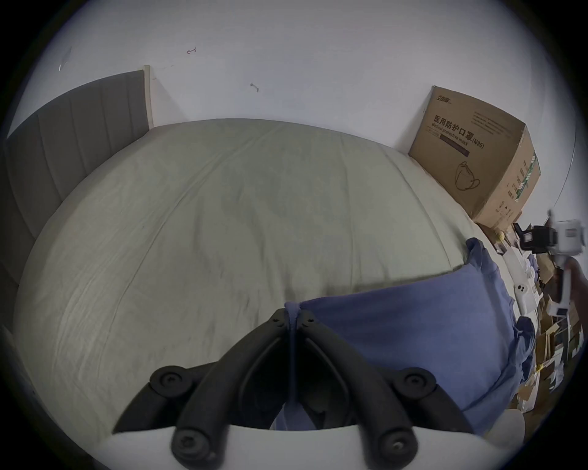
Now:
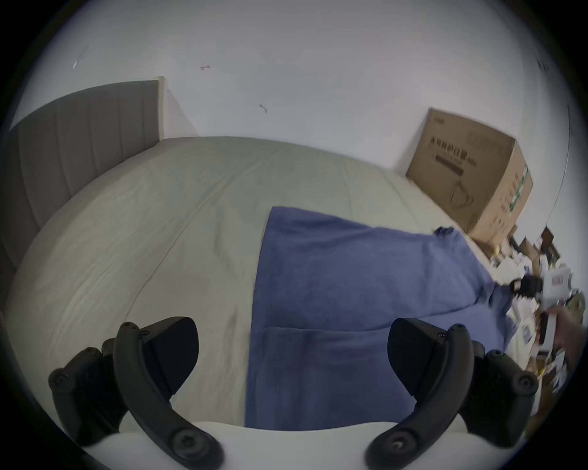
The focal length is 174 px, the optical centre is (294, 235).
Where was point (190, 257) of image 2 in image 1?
[168, 257]
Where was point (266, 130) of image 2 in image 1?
[258, 110]
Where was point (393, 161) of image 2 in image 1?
[395, 139]
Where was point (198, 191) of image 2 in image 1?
[180, 182]
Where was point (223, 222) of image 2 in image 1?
[203, 216]
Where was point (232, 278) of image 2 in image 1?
[210, 280]
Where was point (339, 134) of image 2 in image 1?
[336, 111]
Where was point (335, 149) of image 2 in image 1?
[333, 127]
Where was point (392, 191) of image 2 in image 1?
[393, 171]
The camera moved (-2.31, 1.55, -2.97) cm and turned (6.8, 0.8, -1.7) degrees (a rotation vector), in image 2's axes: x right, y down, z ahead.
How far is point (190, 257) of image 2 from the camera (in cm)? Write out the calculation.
Same point in image 1: (168, 257)
Lens distortion: too large to triangulate
Estimated depth ≈ 20.2 cm
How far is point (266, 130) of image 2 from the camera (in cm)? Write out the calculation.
Same point in image 1: (258, 110)
Lens distortion: too large to triangulate
Estimated depth ≈ 78.7 cm
